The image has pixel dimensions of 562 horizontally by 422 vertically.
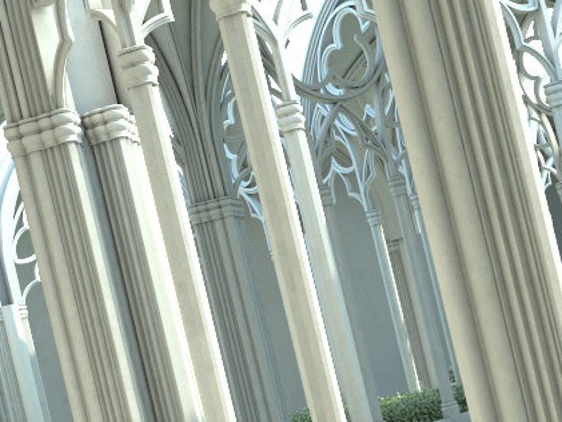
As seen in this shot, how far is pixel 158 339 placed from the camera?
9.15 m

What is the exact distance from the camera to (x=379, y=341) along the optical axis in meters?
31.5

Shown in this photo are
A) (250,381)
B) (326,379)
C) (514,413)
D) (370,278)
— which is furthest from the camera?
(370,278)

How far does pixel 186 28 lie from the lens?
49.7 ft

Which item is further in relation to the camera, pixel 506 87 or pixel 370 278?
pixel 370 278

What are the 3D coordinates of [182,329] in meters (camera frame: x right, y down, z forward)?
(-0.78, 0.94, 9.52)

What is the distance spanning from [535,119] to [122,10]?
1625 cm

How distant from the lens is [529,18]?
22943 mm

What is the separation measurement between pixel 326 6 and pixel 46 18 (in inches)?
453

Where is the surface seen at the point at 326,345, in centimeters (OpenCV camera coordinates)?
(26, 76, 669)

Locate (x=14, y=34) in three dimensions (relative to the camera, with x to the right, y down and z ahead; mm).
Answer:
(-1969, -1301, 9274)

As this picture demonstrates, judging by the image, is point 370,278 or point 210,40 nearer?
point 210,40

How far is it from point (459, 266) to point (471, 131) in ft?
1.93

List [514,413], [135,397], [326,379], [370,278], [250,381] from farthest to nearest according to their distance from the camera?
[370,278]
[250,381]
[135,397]
[326,379]
[514,413]

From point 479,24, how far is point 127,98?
4.97 meters

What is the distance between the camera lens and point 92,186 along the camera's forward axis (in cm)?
933

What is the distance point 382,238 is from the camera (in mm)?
20109

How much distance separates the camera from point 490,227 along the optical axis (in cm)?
511

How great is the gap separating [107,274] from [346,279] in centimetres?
724

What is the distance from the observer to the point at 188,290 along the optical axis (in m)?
7.76

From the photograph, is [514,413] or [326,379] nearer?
[514,413]

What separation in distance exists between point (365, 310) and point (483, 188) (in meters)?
26.5

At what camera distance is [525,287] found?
5022 mm
